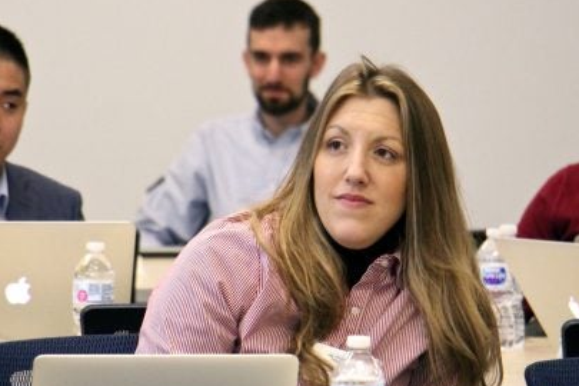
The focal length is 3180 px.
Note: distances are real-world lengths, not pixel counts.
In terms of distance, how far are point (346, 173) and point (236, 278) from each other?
0.26m

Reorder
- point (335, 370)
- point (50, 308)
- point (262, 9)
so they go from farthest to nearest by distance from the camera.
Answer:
point (262, 9)
point (50, 308)
point (335, 370)

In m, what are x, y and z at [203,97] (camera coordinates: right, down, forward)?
(-0.34, -0.38, 12.81)

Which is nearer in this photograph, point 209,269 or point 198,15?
point 209,269

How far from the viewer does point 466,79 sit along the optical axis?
13.3 metres

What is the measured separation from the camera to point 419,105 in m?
5.11

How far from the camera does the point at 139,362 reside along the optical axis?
3.70 metres

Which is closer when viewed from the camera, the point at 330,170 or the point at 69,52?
the point at 330,170

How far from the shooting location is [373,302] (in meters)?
5.03

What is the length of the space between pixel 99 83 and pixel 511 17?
190 centimetres

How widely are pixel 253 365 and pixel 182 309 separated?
3.52ft

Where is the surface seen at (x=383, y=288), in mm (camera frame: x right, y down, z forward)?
(150, 151, 5074)

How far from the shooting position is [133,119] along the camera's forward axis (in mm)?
12691

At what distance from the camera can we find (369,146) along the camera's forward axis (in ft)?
16.6

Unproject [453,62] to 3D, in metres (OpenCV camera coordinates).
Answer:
(0.69, -0.55, 13.30)

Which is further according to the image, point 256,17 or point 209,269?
point 256,17

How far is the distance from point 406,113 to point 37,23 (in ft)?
24.7

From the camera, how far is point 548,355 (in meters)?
7.07

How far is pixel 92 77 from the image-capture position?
12.6 m

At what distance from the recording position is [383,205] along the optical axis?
502 cm

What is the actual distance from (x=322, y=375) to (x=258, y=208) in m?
0.47

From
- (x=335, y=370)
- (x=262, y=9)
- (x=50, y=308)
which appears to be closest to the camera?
(x=335, y=370)

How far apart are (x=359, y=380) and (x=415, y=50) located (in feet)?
28.2
